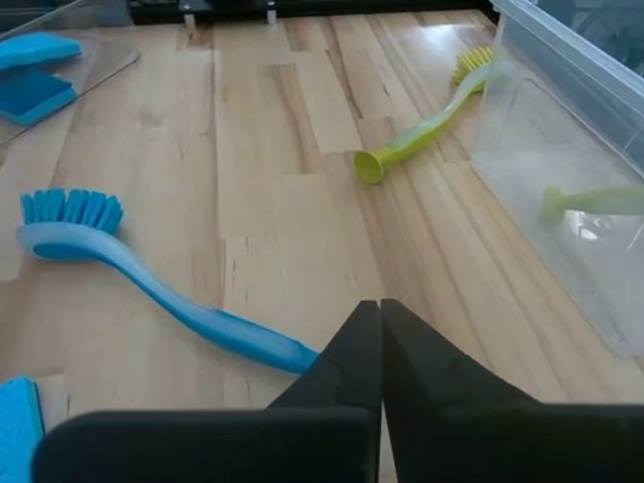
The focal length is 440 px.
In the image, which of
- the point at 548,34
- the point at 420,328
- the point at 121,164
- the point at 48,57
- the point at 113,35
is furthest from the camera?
the point at 113,35

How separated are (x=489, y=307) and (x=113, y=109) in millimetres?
403

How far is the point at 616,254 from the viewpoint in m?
0.261

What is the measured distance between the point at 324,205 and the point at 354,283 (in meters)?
0.081

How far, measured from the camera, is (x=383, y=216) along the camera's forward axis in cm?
34.9

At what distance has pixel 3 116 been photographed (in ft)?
1.395

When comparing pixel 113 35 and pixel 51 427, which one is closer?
pixel 51 427

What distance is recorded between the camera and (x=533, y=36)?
0.902ft

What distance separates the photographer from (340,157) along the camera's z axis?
0.398 meters

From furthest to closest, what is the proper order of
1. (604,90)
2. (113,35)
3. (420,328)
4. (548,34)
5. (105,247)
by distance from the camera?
(113,35) → (105,247) → (548,34) → (604,90) → (420,328)

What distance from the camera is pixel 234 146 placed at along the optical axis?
16.03 inches

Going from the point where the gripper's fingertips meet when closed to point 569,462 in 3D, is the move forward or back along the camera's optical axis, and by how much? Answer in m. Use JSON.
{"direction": "back", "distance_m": 0.073}

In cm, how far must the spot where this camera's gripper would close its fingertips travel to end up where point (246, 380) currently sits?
17.3

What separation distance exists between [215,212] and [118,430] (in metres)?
0.326

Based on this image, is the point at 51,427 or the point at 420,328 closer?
the point at 420,328

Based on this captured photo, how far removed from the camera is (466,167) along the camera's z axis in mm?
391

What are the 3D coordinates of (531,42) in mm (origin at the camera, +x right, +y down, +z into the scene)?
(139, -132, 280)

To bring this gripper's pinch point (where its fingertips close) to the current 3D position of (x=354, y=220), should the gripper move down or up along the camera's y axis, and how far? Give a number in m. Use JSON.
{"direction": "up", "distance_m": 0.036}

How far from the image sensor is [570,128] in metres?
0.271

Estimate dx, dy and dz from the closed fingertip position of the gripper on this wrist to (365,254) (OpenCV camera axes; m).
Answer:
(0.018, -0.010, 0.215)

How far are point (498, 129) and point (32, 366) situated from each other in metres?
0.369

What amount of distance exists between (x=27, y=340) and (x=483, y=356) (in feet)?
0.941

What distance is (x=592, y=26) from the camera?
34.2cm

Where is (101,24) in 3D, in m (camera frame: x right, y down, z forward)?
(-0.286, -0.281, 0.571)

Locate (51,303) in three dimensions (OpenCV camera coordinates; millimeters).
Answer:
(-180, 42, 294)

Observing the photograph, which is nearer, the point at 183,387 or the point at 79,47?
the point at 183,387

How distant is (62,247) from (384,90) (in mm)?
349
